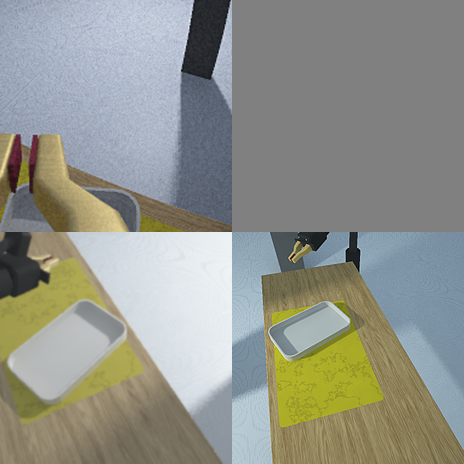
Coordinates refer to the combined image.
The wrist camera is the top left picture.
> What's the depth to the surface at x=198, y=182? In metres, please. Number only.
1.17
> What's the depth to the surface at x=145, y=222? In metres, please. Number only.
0.40
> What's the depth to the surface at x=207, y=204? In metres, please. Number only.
1.10
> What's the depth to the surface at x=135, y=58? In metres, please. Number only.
1.78
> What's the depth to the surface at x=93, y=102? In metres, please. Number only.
1.48
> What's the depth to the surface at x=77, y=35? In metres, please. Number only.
1.95
